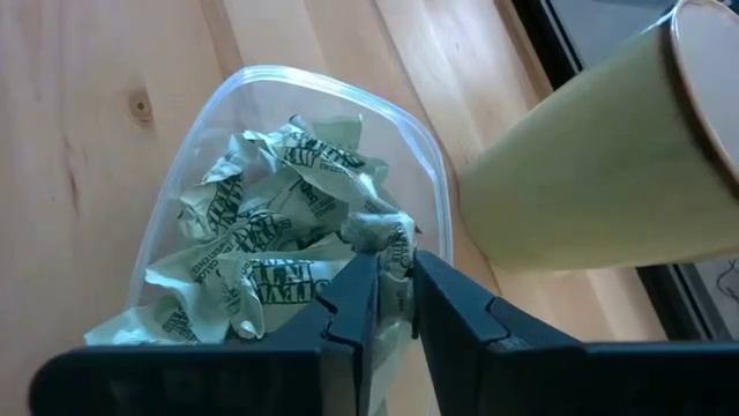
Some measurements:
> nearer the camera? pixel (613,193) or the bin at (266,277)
The bin at (266,277).
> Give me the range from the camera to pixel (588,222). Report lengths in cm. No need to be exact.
15 centimetres.
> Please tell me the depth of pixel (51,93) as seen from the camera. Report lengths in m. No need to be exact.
0.14 metres.
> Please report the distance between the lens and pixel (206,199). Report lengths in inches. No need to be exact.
4 inches.
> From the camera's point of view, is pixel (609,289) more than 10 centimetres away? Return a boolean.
True
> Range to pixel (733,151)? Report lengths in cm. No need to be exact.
11 centimetres.
